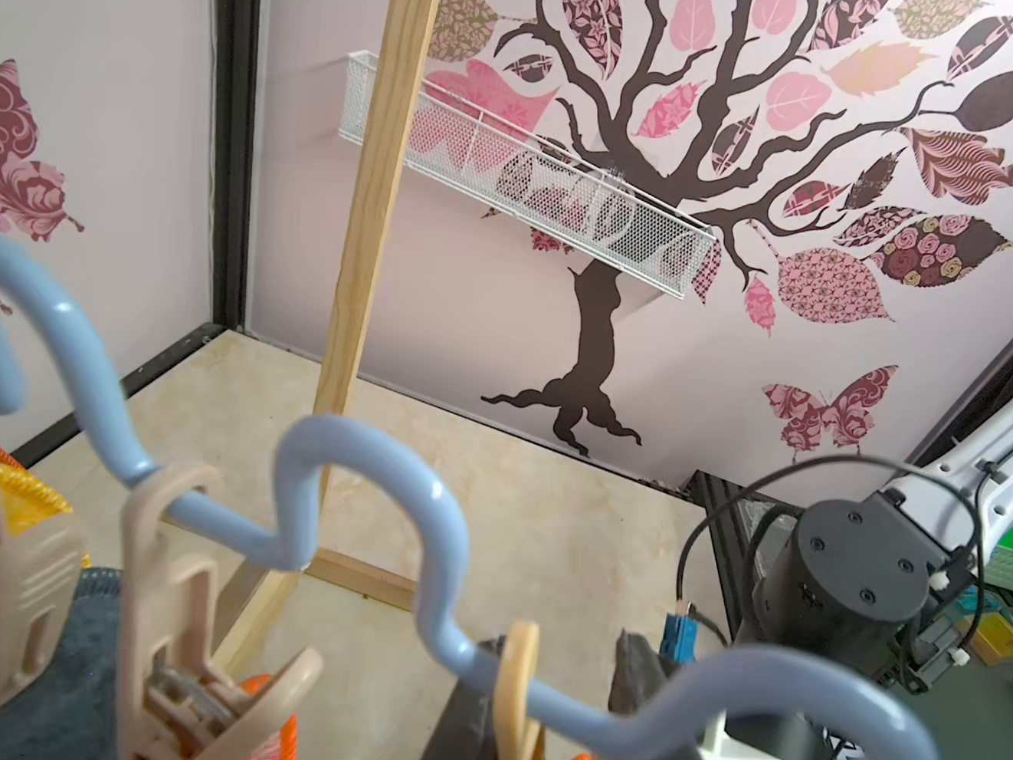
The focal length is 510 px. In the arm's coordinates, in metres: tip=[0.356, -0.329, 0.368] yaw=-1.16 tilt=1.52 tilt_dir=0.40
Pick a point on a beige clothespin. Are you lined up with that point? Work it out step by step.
Beige clothespin: pixel (518, 718)
Where the gripper would land if lowered straight down: below the image
Offset right in the image ~ -0.009 m
Offset up in the image ~ -0.017 m (measured parallel to the ground, though from here the point appears above the landing spot)
Image right, in the arm's axes = (cos(yaw), sin(yaw)) = (cos(-1.16), sin(-1.16)) = (0.399, -0.917)
Image up, in the arm's axes = (-sin(yaw), cos(yaw)) = (0.917, 0.399)
Move = offset right * image right + offset up * image up = -0.009 * (0.399, -0.917) + (-0.017) * (0.917, 0.399) = (-0.019, 0.001) m
New position = tip + move = (0.356, -0.329) + (-0.019, 0.001) = (0.337, -0.328) m
Distance to move = sqrt((-0.019)**2 + 0.001**2) = 0.019 m
Lined up (within 0.02 m)? 0.019 < 0.02, so yes
